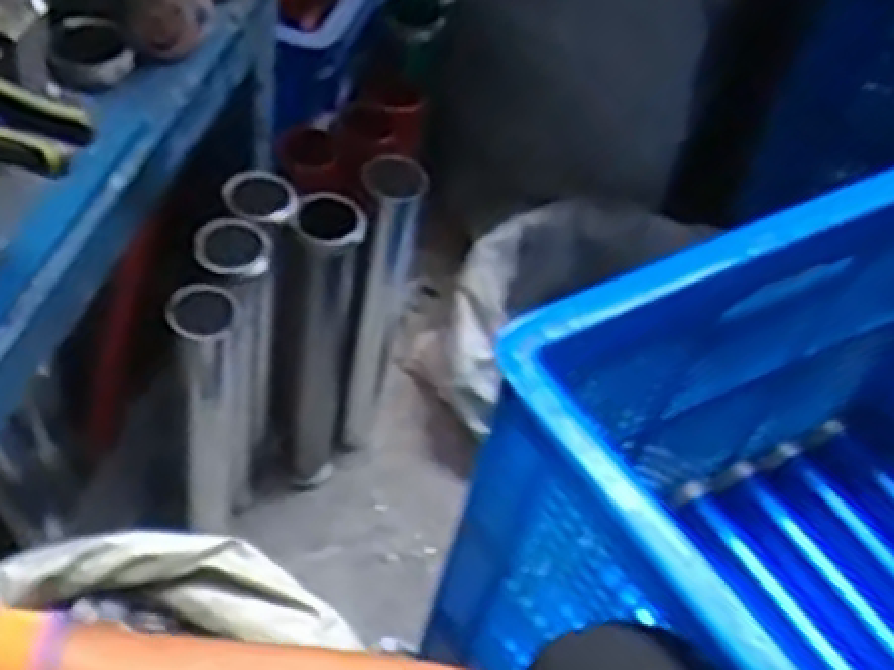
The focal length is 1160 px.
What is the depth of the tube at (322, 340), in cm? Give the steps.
Edges: (328, 193), (322, 482)
Actual span ≈ 25.7 cm
Apparent span = √((328 - 322)² + (482 - 193)²) = 289 px
Depth = focal length × actual span / apparent span = 1160 × 25.7 / 289 = 103.2 cm
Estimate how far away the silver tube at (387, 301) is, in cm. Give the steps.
Edges: (387, 154), (363, 445)
Actual span ≈ 26.5 cm
Apparent span = √((387 - 363)² + (445 - 154)²) = 292 px
Depth = focal length × actual span / apparent span = 1160 × 26.5 / 292 = 105.3 cm
